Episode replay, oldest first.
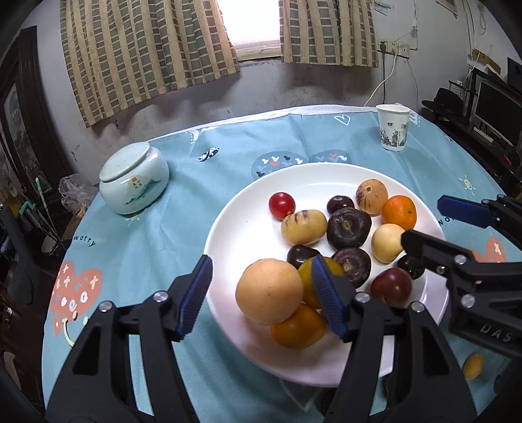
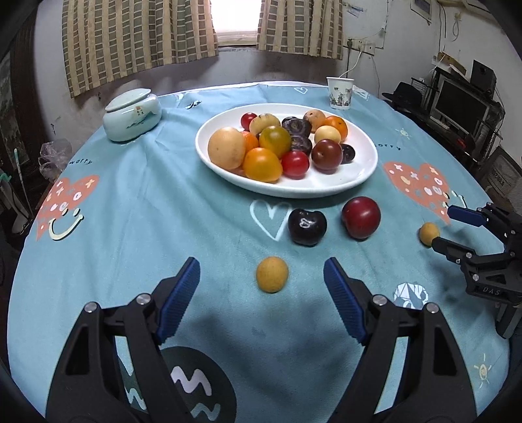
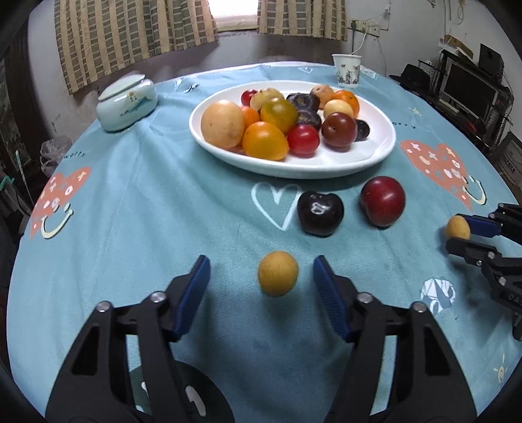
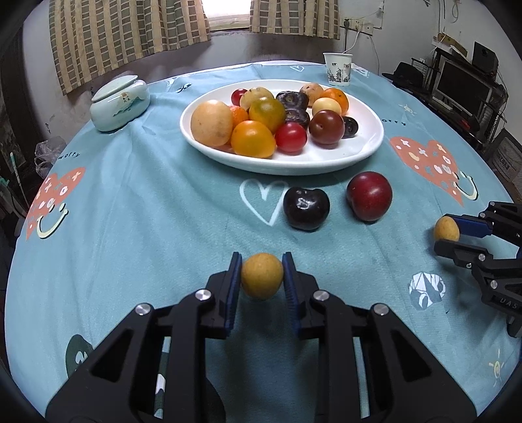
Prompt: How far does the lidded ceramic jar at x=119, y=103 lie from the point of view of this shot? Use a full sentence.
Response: The lidded ceramic jar at x=119, y=103 appears at a camera distance of 25.8 cm.

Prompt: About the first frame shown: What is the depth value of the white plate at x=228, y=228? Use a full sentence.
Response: The z-distance from the camera to the white plate at x=228, y=228 is 21.5 cm.

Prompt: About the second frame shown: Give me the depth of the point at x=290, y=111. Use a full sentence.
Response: Along the camera's viewing axis, the point at x=290, y=111 is 34.6 cm out.

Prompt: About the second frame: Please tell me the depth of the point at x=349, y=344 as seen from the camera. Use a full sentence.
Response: The estimated depth of the point at x=349, y=344 from the camera is 11.4 cm.

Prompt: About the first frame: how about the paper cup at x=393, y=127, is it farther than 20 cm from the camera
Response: Yes.

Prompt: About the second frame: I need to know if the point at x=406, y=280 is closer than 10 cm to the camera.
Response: No.

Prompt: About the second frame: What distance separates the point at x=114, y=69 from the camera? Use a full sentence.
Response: The z-distance from the camera to the point at x=114, y=69 is 64.4 cm.

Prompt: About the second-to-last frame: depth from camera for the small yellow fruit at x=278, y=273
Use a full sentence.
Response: The depth at the small yellow fruit at x=278, y=273 is 11.1 cm.

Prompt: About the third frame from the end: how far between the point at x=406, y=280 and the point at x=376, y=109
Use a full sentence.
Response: The vector from the point at x=406, y=280 to the point at x=376, y=109 has a length of 49.9 cm.

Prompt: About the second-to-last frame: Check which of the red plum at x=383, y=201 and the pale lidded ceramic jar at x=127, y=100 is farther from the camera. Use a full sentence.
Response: Between the red plum at x=383, y=201 and the pale lidded ceramic jar at x=127, y=100, the greater distance from the camera belongs to the pale lidded ceramic jar.

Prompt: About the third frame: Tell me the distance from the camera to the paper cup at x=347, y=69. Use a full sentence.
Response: The camera is separated from the paper cup at x=347, y=69 by 34.6 cm.

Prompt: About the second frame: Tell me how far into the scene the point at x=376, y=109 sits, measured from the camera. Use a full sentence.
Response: Seen from the camera, the point at x=376, y=109 lies at a depth of 45.2 cm.

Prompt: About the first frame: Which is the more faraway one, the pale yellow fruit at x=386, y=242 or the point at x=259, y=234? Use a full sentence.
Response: As for the pale yellow fruit at x=386, y=242 and the point at x=259, y=234, the farther away is the point at x=259, y=234.

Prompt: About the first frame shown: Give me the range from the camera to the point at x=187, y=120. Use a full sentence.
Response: The distance between the camera and the point at x=187, y=120 comes out to 90.1 cm.

